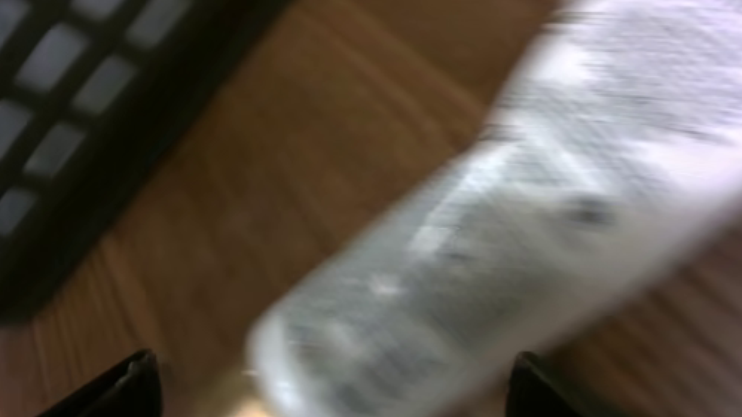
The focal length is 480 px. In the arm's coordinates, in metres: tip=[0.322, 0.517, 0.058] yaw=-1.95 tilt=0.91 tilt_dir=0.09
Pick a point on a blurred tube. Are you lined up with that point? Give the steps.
Blurred tube: pixel (531, 233)
Spot straight below the gripper: (368, 378)
Gap right in the image ~ 0.038 m
Gap up in the image ~ 0.030 m
Image right, in the arm's axes = (cos(yaw), sin(yaw)) = (cos(-1.95), sin(-1.95)) = (-0.370, -0.929)
Image up, in the arm's axes = (-sin(yaw), cos(yaw)) = (0.929, -0.370)
Move = gap right * image right + gap up * image up = 0.038 * (-0.370, -0.929) + 0.030 * (0.929, -0.370) = (0.014, -0.046) m
New position = tip + move = (0.322, 0.517) + (0.014, -0.046) = (0.336, 0.471) m
Length of the move = sqrt(0.014**2 + (-0.046)**2) = 0.048 m
Lined up (within 0.02 m)? 0.048 >= 0.02, so no
